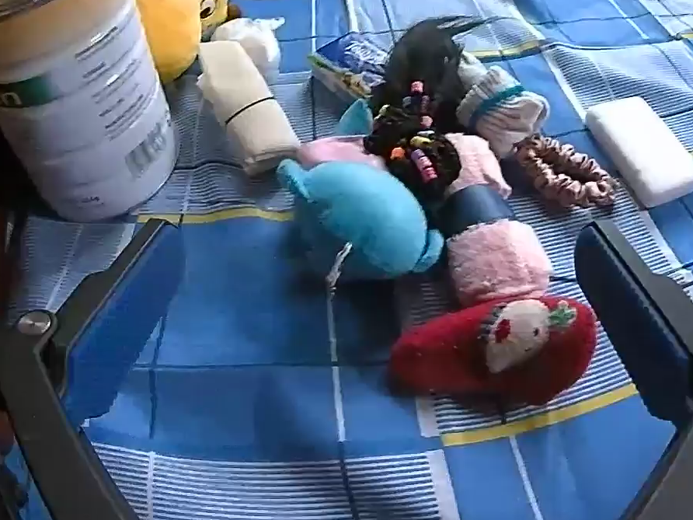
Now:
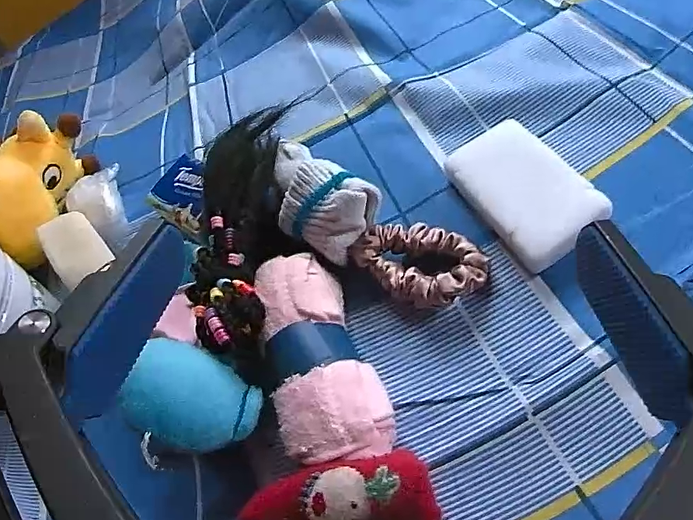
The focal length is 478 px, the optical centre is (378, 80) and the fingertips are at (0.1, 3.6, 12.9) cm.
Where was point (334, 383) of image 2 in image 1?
[517, 234]
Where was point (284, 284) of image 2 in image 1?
[471, 153]
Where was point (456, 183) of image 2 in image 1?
[592, 128]
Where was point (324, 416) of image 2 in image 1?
[511, 256]
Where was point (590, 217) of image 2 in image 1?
[691, 179]
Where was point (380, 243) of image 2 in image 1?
[541, 148]
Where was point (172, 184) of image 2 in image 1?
[343, 52]
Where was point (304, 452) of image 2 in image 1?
[485, 287]
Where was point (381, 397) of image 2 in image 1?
[544, 257]
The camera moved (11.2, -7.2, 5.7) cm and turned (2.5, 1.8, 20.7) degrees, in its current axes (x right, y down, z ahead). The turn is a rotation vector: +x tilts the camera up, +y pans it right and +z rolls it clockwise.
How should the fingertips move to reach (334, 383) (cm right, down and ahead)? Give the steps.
Same point in image 1: (517, 234)
Lens distortion: too large to triangulate
Depth by eye: about 17.9 cm
Right of the camera: about -2.0 cm
Down from the camera: about 13.3 cm
From the fingertips = (right, down, depth) - fingertips = (-2.0, 13.3, 17.9) - (0.1, 3.6, 12.9) = (-2.1, 9.7, 5.0) cm
Between the fingers? no
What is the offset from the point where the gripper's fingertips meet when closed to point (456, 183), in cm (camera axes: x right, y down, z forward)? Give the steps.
Same point in image 1: (592, 128)
Lens distortion: too large to triangulate
Depth by eye: about 28.6 cm
Right of the camera: about 4.8 cm
Down from the camera: about 6.4 cm
From the fingertips = (right, down, depth) - fingertips = (4.8, 6.4, 28.6) - (0.1, 3.6, 12.9) = (4.7, 2.8, 15.7) cm
Between the fingers? no
